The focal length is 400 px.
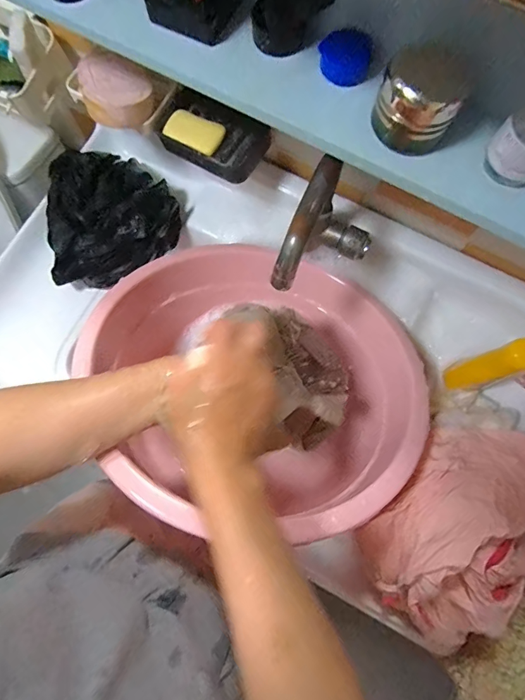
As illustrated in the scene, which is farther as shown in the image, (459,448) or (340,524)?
(459,448)

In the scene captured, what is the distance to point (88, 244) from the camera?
0.566m

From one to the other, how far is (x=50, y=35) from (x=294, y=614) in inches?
30.14

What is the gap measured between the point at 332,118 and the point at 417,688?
175.6cm

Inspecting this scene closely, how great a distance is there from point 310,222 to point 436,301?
1.106 ft

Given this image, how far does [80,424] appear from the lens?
34.8cm

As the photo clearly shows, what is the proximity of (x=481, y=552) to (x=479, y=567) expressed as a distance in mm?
15

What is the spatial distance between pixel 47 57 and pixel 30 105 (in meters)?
0.073

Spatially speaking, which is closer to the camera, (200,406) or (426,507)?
(200,406)

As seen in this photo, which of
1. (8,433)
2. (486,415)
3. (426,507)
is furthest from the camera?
(486,415)

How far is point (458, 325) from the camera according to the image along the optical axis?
2.069 ft

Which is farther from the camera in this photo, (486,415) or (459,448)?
(486,415)

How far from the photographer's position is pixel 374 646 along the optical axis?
1543 millimetres

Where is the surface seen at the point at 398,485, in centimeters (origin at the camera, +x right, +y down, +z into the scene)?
(13.9, 13.9, 40.8)

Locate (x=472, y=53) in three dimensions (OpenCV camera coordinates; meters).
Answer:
(0.170, -0.241, 0.324)

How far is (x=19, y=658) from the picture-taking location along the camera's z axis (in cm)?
22.2

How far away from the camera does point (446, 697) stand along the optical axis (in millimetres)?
1279

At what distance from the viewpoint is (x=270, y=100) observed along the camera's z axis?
0.385 meters

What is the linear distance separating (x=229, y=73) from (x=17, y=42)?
384 millimetres

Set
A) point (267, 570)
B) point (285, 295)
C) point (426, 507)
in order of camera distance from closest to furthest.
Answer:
1. point (267, 570)
2. point (426, 507)
3. point (285, 295)

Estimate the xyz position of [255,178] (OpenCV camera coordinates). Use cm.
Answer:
(-1.1, -26.7, 62.0)

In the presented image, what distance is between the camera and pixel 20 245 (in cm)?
60.2

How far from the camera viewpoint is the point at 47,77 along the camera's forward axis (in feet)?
1.925
